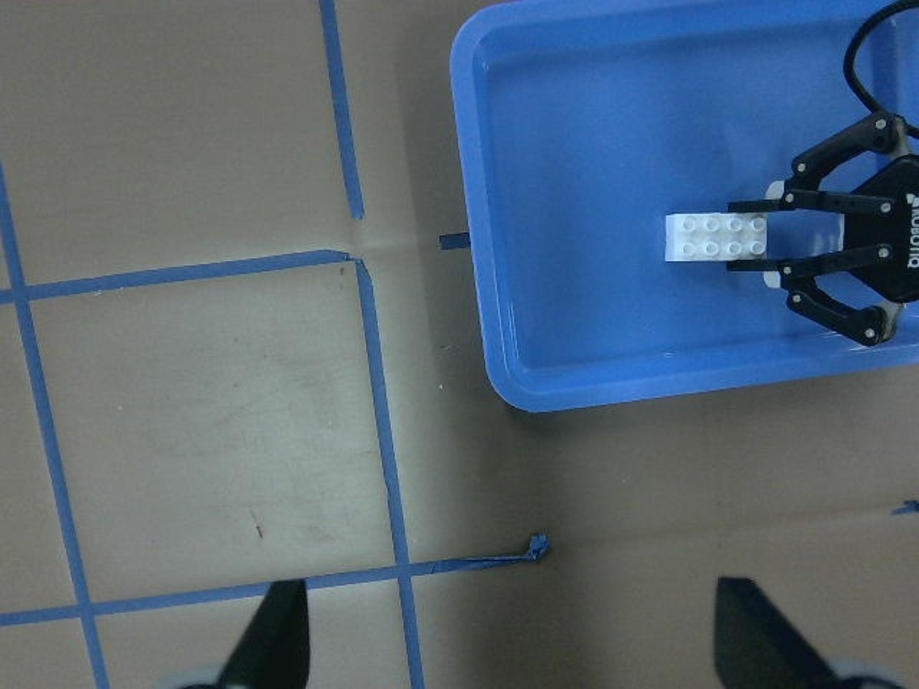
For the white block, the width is 3.2 cm.
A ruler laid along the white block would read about 6.7 cm.
